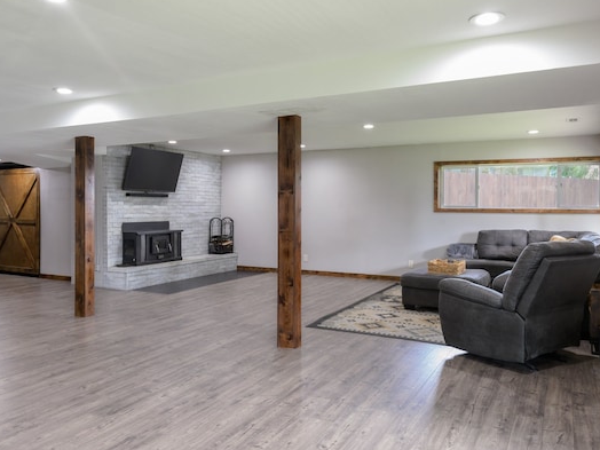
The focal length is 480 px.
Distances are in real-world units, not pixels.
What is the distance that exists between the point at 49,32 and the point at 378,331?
396 centimetres

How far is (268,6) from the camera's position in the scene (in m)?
2.83

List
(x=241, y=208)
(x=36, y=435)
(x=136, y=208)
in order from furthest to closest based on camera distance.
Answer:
(x=241, y=208) > (x=136, y=208) > (x=36, y=435)

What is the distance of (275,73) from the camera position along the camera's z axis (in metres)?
4.08

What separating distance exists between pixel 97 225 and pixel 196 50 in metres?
5.36

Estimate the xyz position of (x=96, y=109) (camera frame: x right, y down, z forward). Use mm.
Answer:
(-2131, -1212, 5070)

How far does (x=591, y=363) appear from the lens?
4.08 metres

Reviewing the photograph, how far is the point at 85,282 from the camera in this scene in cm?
586

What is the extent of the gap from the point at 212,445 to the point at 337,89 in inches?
105

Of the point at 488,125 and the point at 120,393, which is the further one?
the point at 488,125

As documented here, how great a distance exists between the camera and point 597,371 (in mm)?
3872

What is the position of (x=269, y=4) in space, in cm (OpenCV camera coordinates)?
(-18, -128, 280)

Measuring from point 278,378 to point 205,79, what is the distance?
267 cm

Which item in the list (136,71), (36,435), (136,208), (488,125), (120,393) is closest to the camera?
(36,435)

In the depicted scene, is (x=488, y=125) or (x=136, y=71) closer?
(x=136, y=71)

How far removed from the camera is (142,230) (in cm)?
862

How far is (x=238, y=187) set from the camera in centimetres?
1048

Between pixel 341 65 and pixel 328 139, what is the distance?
172 inches

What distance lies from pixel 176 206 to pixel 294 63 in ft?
20.0

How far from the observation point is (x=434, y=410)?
313 centimetres

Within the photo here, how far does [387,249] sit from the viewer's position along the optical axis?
29.9 feet

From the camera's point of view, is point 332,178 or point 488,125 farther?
point 332,178

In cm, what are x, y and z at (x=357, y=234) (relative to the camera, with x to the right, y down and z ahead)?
(112, 18, 938)
